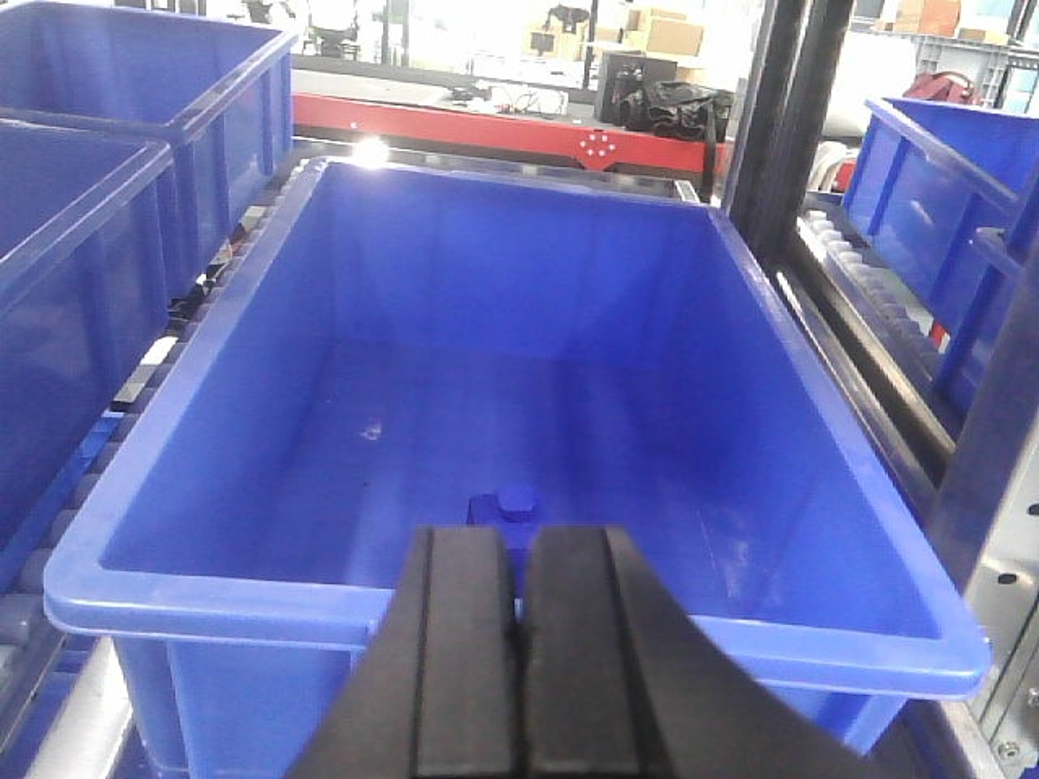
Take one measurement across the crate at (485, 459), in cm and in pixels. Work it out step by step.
Actual span ≈ 36.0 cm
Opposite edges: (102, 477), (867, 443)
Span in the image = √((867 - 102)² + (477 - 443)²) = 766 px
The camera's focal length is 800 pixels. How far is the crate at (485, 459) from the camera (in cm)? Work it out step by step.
Depth = focal length · actual span / span in the image = 800 · 36.0 / 766 = 37.6 cm
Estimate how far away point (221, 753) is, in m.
0.34
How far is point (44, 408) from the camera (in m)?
0.51
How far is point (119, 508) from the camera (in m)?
0.32
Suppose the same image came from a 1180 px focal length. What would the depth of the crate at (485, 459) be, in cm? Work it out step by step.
Depth = focal length · actual span / span in the image = 1180 · 36.0 / 766 = 55.5 cm
